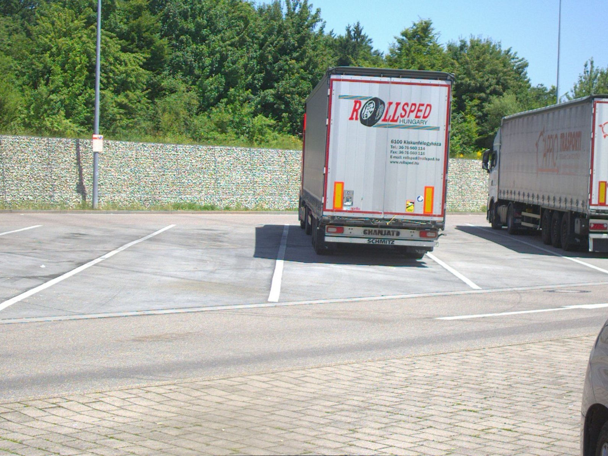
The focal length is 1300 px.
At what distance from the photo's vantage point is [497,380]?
10.1m

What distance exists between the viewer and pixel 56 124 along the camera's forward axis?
50.3m

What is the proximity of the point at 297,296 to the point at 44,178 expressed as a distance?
28.8 m

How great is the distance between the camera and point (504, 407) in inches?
350

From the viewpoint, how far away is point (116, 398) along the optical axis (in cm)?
856

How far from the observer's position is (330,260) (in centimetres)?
2742

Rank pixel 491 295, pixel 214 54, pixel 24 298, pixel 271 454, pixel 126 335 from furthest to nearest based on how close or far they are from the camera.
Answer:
pixel 214 54, pixel 491 295, pixel 24 298, pixel 126 335, pixel 271 454

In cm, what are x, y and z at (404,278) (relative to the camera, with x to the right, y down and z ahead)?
(184, 92, 2393)

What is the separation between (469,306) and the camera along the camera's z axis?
1867cm

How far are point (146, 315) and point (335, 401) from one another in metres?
8.18

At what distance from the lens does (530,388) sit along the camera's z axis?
9771mm

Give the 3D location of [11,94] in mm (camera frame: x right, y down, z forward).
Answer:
(-10922, -4959, 48676)

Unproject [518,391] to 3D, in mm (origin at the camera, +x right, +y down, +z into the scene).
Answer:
(1576, 1196, 9558)

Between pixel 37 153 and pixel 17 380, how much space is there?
37.5 meters

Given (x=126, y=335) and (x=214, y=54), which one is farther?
(x=214, y=54)

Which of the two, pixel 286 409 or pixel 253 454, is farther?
pixel 286 409

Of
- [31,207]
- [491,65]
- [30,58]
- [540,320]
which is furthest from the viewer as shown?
[491,65]

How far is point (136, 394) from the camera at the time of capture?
29.1 ft

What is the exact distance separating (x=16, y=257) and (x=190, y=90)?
29.9 meters

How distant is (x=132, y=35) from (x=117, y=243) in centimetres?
2750

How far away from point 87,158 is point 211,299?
99.4ft

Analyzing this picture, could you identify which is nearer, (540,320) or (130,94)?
(540,320)

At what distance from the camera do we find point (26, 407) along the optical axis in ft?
27.0
